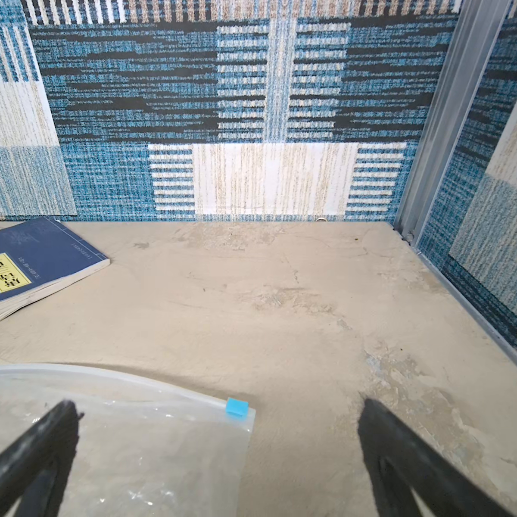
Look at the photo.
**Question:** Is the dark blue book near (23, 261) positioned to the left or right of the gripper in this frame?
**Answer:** Left.

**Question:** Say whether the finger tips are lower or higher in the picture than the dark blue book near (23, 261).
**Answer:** Lower.

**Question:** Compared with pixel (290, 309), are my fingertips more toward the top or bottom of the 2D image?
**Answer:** Bottom.

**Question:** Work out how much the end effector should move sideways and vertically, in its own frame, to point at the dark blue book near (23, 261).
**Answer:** Left 0.24 meters, down 0.08 meters.

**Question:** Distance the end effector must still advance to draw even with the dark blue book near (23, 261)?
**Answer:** 0.26 meters.

